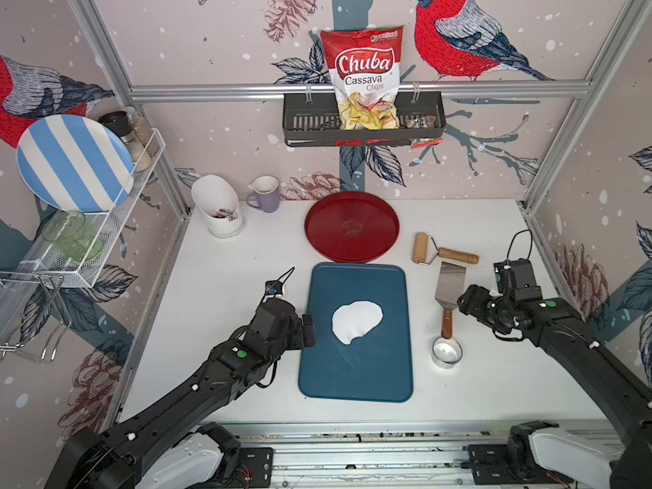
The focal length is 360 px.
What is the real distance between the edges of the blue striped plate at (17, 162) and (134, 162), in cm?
19.9
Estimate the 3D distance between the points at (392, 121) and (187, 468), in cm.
81.1
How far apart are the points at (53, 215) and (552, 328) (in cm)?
92.5
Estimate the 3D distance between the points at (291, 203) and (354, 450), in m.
0.77
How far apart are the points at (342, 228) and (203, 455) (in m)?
0.73
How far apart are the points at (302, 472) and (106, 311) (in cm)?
59.6
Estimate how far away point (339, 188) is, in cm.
124.3
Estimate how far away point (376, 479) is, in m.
0.74
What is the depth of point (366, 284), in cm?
103.3
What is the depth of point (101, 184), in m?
0.78
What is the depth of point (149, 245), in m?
1.15
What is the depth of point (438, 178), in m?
1.23
